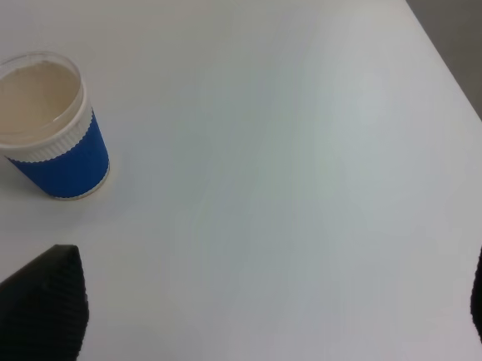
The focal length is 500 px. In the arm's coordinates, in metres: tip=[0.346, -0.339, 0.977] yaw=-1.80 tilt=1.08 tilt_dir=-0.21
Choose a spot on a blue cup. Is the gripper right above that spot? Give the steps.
Blue cup: pixel (54, 140)
Going straight down, the gripper lands: below the picture
Offset right in the picture ≈ -0.150 m
Offset up in the picture ≈ 0.176 m
Picture right, in the arm's axes = (cos(yaw), sin(yaw)) = (cos(-1.80), sin(-1.80)) = (-0.227, -0.974)
Picture up, in the arm's axes = (-sin(yaw), cos(yaw)) = (0.974, -0.227)
Move = offset right · picture right + offset up · picture up = -0.150 · (-0.227, -0.974) + 0.176 · (0.974, -0.227) = (0.205, 0.106) m
Goal = tip + move = (0.346, -0.339) + (0.205, 0.106) = (0.551, -0.233) m
Length of the move = √(0.205² + 0.106²) = 0.231 m
Lined up (within 0.02 m)? 0.231 ≥ 0.02, so no
